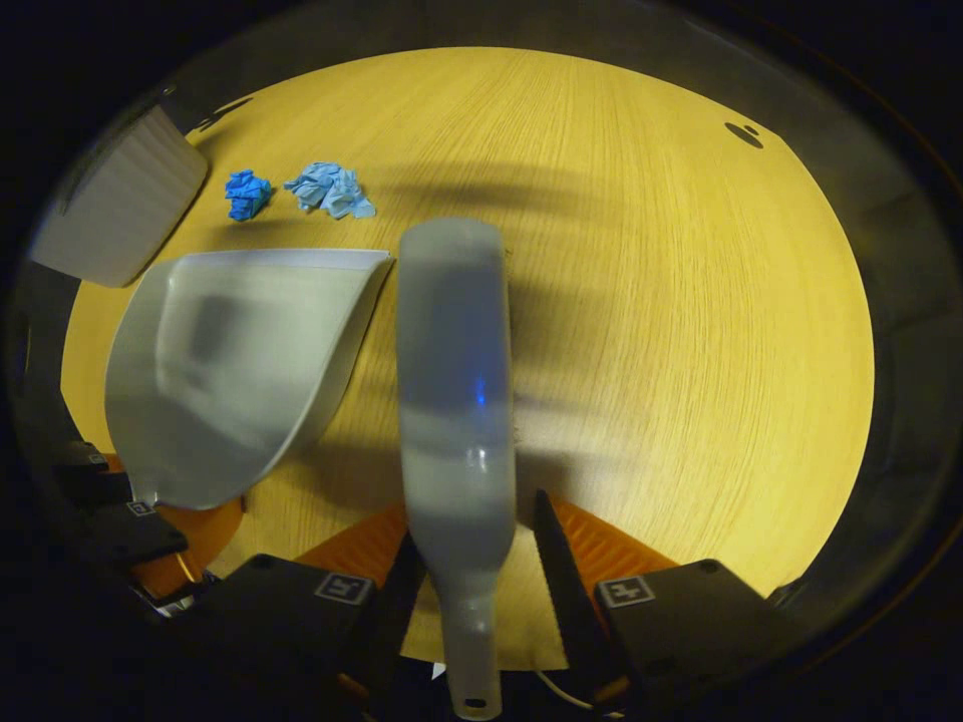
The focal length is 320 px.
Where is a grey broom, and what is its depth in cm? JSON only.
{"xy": [453, 361], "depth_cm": 9.4}
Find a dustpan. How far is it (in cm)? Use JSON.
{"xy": [231, 371], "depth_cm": 14.2}
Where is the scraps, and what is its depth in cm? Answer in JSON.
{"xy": [247, 193], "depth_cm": 13.2}
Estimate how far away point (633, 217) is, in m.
0.143
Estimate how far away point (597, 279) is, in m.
0.139
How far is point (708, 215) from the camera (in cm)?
14.3
